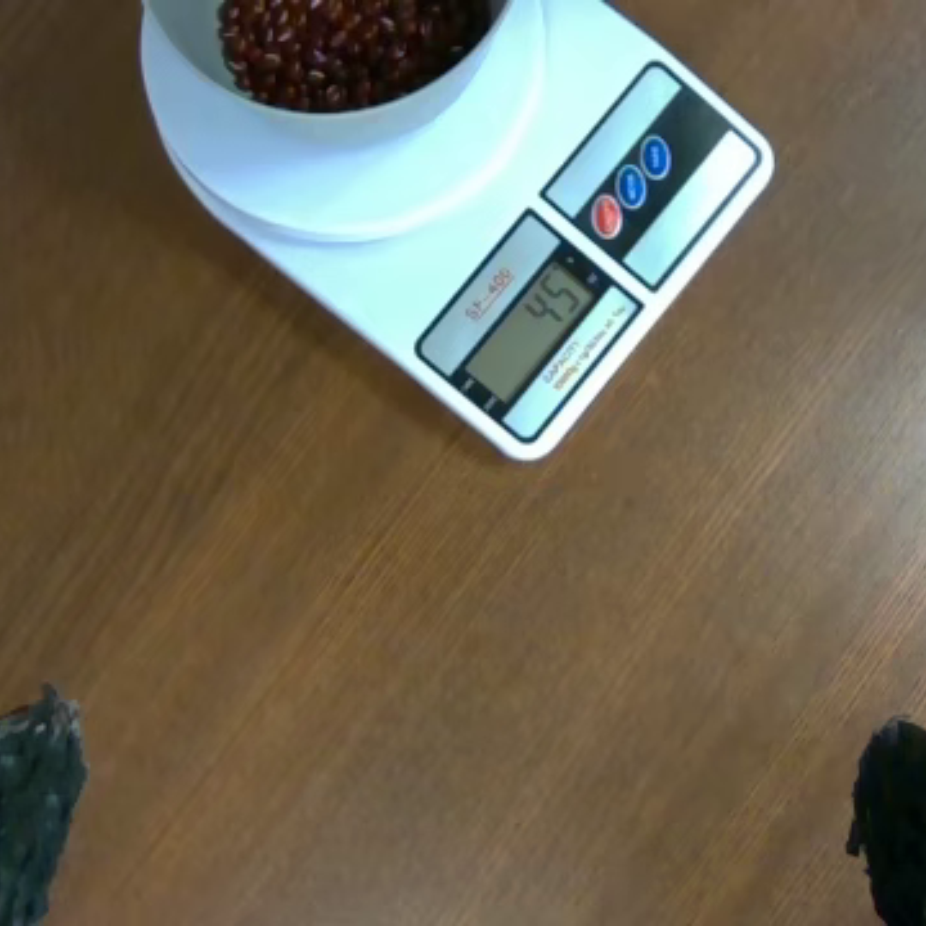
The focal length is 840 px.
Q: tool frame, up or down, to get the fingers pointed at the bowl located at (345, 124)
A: up
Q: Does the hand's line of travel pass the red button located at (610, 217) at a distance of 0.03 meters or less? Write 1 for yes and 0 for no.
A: 0
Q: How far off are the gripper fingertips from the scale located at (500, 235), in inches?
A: around 9.4 inches
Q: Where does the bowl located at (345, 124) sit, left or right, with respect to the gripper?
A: left
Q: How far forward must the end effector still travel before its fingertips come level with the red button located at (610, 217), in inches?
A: around 9.7 inches
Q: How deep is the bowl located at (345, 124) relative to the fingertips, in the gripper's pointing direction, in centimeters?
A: around 19.6 centimeters
